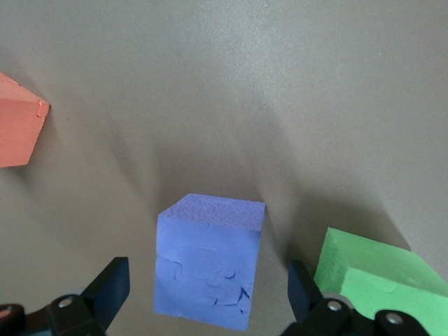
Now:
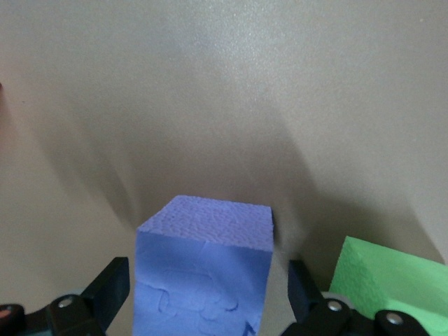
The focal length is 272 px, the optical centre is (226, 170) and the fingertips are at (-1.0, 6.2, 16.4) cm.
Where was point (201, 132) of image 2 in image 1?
[208, 142]
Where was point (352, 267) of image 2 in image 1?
[330, 250]
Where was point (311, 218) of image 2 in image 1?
[298, 211]
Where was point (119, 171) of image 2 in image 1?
[143, 174]
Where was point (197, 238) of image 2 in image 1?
[204, 222]
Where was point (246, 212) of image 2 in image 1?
[244, 206]
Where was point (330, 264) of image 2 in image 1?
[316, 251]
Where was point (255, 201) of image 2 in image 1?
[252, 199]
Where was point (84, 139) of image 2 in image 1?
[115, 148]
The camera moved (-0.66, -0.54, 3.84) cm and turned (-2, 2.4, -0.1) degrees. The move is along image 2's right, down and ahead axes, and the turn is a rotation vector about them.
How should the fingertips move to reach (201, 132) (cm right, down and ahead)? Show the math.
Match in image 1: (208, 142)
Lens distortion: small
Without the rotation = (208, 142) rotated by (2, -2.4, 0.1) degrees = (196, 132)
Shift in x = 196 - 201 = -5 px, too small to triangulate
Estimated depth ≈ 16.4 cm
Right of the camera = (x - centre x) × depth / focal length = (201 - 226) × 16.4 / 272 = -1.5 cm
Down from the camera = (y - centre y) × depth / focal length = (132 - 170) × 16.4 / 272 = -2.3 cm
Offset = (right, down, depth) - fingertips = (-1.5, -2.3, 16.4) - (-1.0, 6.2, 16.4) = (-0.5, -8.5, 0.0) cm
Would the fingertips close on that exact spot? no
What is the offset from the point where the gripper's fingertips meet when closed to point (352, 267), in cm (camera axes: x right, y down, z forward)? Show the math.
Match in image 1: (330, 250)
Lens distortion: small
Without the rotation = (330, 250) rotated by (2, -2.4, 0.1) degrees = (316, 239)
Shift in x = 316 - 352 = -36 px
Pixels from centre = 316 - 226 = 90 px
Depth = (focal length × move right - pixels from centre × move ahead) / shift = (272 × (-0.66) - 90 × 3.84) / (-36) = (-179.52 - 345.6) / (-36) = -525.12 / (-36) = 14.6 cm
Right of the camera = (x - centre x) × depth / focal length = (352 - 226) × 14.6 / 272 = 6.8 cm
Down from the camera = (y - centre y) × depth / focal length = (267 - 170) × 14.6 / 272 = 5.2 cm
Offset = (right, down, depth) - fingertips = (6.8, 5.2, 14.6) - (-1.0, 6.2, 16.4) = (7.8, -1.0, -1.8) cm
Would the fingertips close on that exact spot? no
